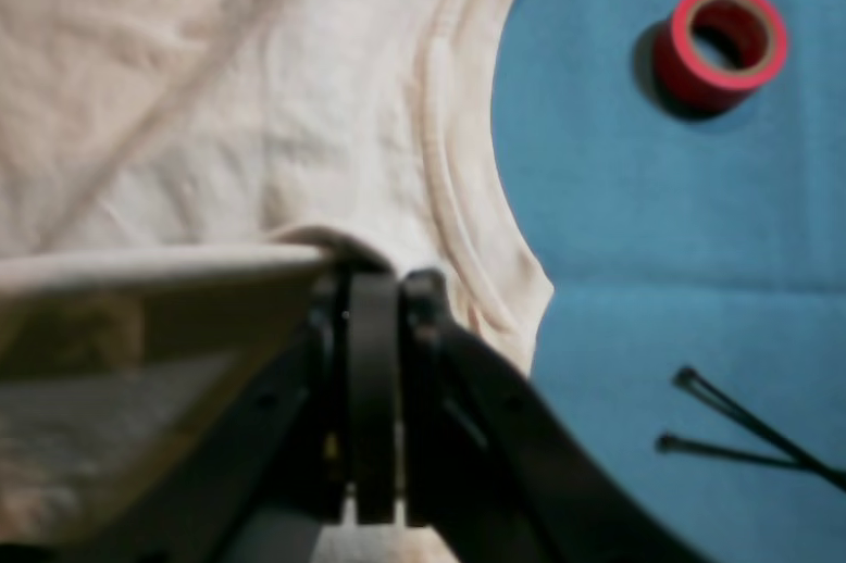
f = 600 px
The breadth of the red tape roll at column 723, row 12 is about 5.2 cm.
